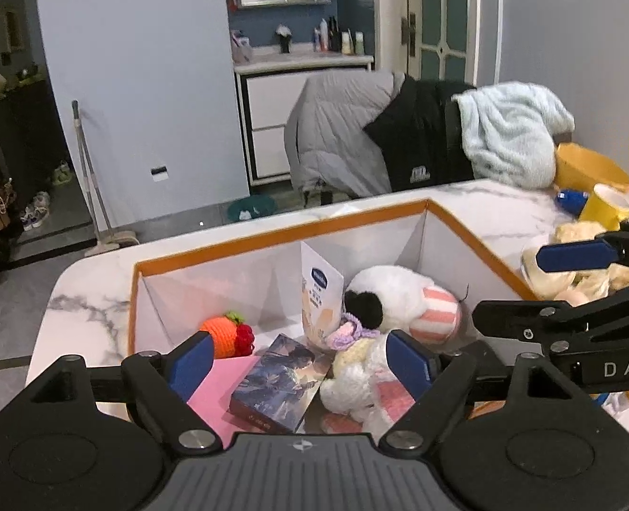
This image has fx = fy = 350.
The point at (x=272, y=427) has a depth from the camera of 24 cm.
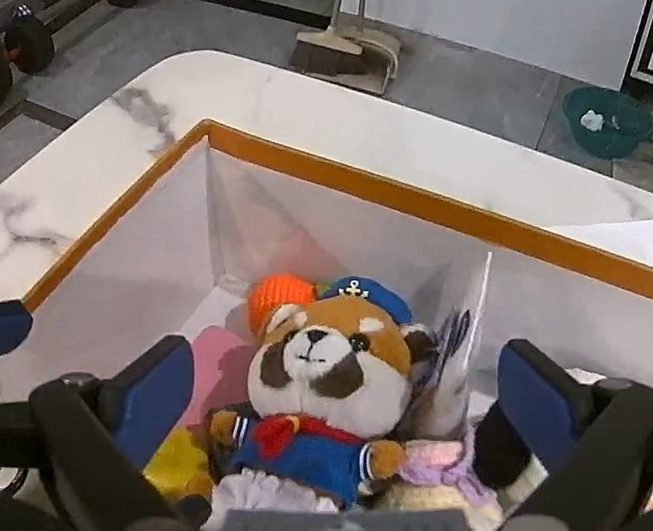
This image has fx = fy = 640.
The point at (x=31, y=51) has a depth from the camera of 177 cm.
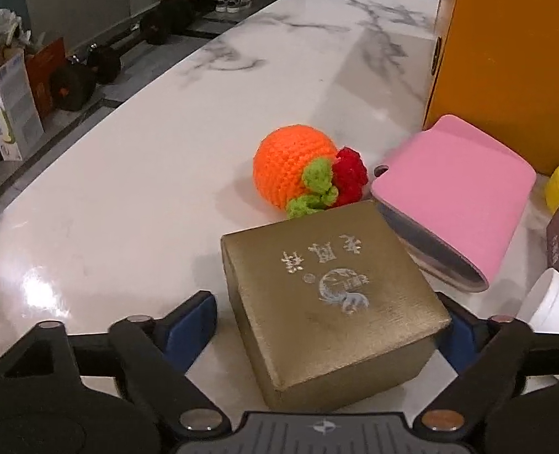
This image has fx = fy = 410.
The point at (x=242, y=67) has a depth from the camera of 32 cm.
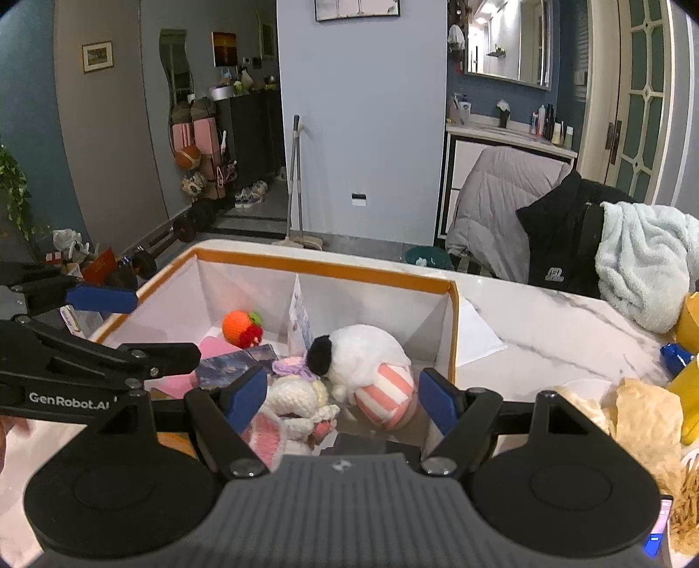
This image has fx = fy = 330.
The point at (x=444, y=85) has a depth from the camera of 136 cm.
